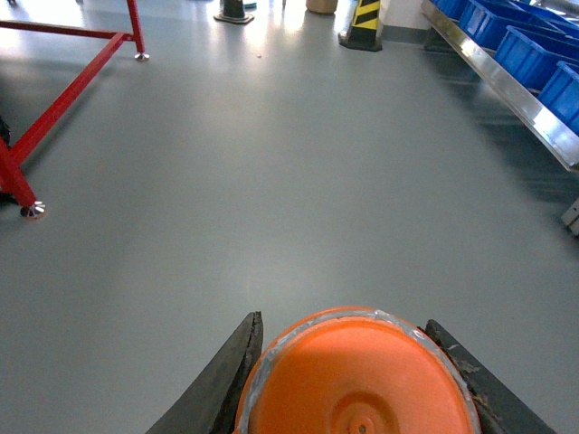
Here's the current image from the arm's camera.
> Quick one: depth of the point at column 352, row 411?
6.4 centimeters
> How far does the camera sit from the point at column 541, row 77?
173.1 centimeters
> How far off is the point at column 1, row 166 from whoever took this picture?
115.0 centimeters
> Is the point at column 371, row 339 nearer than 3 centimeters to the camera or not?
No
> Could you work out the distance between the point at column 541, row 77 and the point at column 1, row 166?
226.8 centimeters
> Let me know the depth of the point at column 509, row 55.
187.5 centimeters
